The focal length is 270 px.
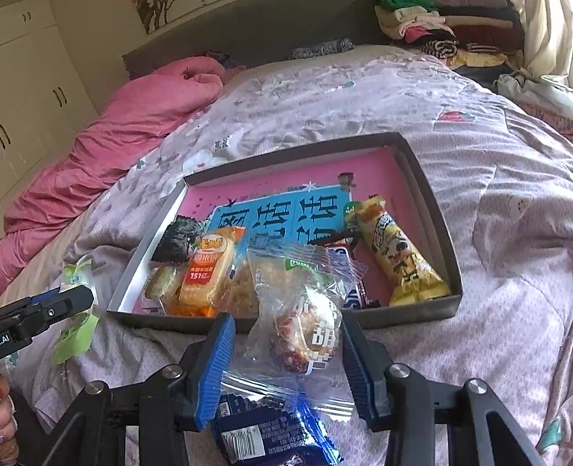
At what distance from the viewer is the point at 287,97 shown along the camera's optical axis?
0.662 m

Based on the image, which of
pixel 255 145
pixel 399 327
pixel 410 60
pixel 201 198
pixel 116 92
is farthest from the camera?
pixel 410 60

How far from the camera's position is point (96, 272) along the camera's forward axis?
0.324 meters

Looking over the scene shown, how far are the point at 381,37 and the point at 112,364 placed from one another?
2114 millimetres

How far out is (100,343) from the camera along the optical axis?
0.688 feet

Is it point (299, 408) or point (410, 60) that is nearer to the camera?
point (299, 408)

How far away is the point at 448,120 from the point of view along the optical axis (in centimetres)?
35.2

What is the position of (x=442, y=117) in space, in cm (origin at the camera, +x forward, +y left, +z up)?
(36.4, -25.3, 19.2)

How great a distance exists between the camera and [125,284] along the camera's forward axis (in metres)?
0.247

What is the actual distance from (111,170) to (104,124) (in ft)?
0.480

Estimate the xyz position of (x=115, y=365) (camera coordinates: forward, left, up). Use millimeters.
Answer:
(195, 160, -121)

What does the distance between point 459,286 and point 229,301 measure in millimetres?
159

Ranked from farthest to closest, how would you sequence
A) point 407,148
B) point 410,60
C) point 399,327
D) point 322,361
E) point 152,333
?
point 410,60 → point 407,148 → point 152,333 → point 399,327 → point 322,361

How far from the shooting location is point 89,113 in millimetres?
2062

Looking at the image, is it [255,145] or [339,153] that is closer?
[339,153]

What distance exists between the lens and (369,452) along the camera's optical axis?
0.377 ft

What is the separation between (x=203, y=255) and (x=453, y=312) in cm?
20.5

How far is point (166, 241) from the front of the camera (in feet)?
0.892

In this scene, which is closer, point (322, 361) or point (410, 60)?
point (322, 361)

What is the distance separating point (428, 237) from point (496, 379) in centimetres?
12.4

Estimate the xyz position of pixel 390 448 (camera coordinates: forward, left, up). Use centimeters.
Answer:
(4.5, -2.5, -5.0)

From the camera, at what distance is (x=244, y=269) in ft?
0.677

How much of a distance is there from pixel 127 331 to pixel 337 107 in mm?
536
